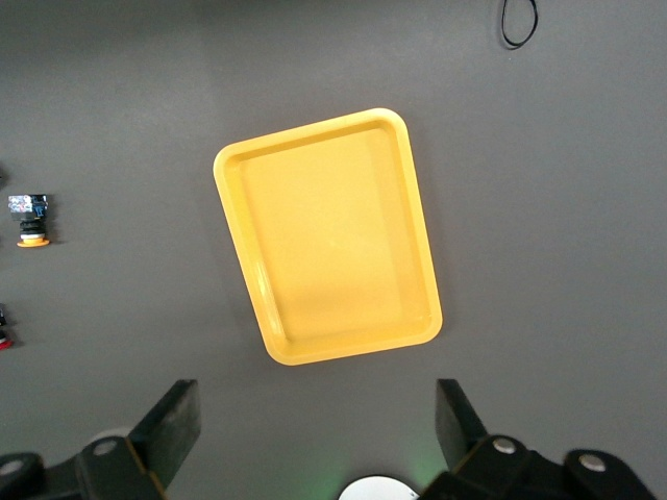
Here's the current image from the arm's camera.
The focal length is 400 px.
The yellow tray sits 57.2 centimeters from the camera.
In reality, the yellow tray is 26.4 centimeters wide.
